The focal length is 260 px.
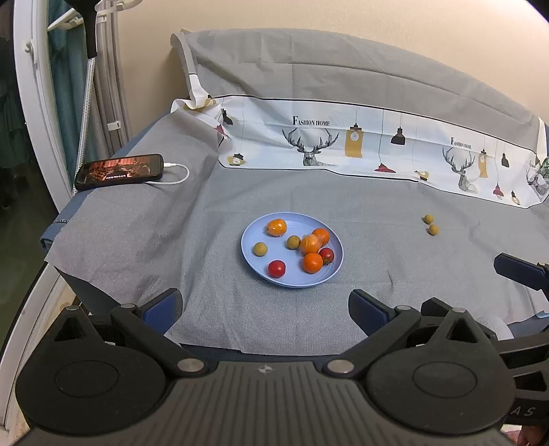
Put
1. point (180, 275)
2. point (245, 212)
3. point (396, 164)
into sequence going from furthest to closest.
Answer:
1. point (396, 164)
2. point (245, 212)
3. point (180, 275)

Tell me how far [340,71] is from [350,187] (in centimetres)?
38.4

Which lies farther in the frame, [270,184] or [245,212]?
[270,184]

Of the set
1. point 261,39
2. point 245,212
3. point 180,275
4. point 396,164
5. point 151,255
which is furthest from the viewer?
point 396,164

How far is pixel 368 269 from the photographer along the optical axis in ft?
1.570

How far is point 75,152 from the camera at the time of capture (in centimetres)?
75.2

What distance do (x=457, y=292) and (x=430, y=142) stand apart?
592 millimetres

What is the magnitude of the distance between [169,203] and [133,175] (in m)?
0.080

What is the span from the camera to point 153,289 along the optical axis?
33.7 centimetres

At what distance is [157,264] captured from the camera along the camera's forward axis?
36.3cm

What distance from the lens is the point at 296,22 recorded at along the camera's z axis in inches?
27.48

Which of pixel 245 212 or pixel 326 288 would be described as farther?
pixel 245 212

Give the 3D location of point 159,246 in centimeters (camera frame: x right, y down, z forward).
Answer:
(-17.1, 2.7, 37.9)

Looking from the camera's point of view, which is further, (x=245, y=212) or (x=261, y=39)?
(x=261, y=39)

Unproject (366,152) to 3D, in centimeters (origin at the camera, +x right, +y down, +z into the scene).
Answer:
(34.5, -26.8, 81.5)

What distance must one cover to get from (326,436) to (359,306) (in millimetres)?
102

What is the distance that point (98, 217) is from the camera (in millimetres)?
306

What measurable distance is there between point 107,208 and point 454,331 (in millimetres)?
402

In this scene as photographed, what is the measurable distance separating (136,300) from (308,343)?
261 mm

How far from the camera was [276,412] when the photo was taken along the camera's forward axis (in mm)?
42

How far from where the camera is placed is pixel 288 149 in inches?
32.26

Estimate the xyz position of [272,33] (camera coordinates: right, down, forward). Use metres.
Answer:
(0.018, -0.622, 0.635)

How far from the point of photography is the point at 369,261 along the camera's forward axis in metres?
0.493
